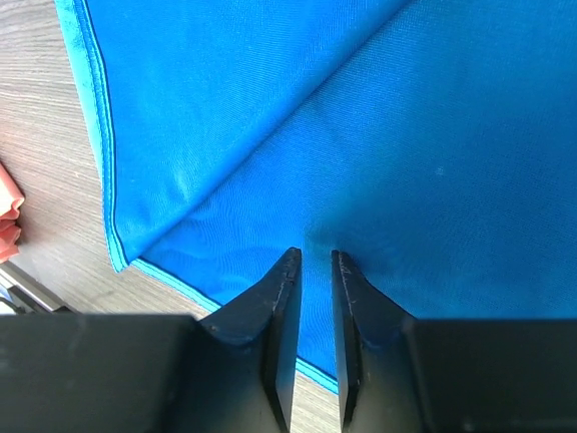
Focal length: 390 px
[request] Is the target, the pink cloth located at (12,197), left or right of where the fingers are? Use a full sentence.
[reply] In the photo, the pink cloth is found to the left of the gripper.
[request] how far ahead of the gripper tips is the pink cloth along its axis
Answer in meters. Use a full sentence.
[reply] Depth-wise, along the approach, the pink cloth lies in front of the fingers by 0.149 m.
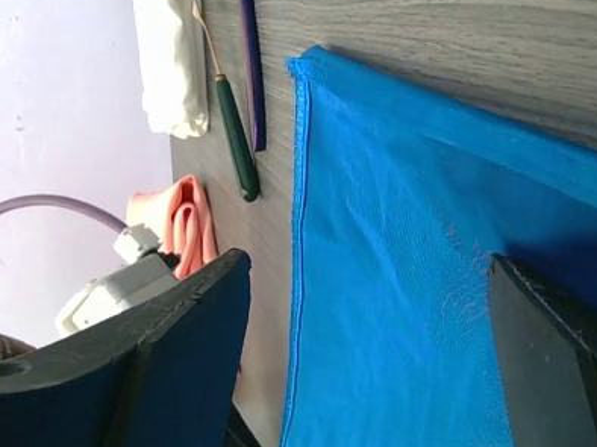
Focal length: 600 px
[request] Is the target, the blue napkin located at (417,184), left or right of where the fingers are? Use a full sentence.
[reply] In the photo, the blue napkin is found to the right of the gripper.
[request] how far ahead of the gripper tips is the pink cloth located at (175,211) along its axis
Answer in meters. Use a full sentence.
[reply] Depth-wise, along the approach, the pink cloth lies in front of the fingers by 0.249 m.
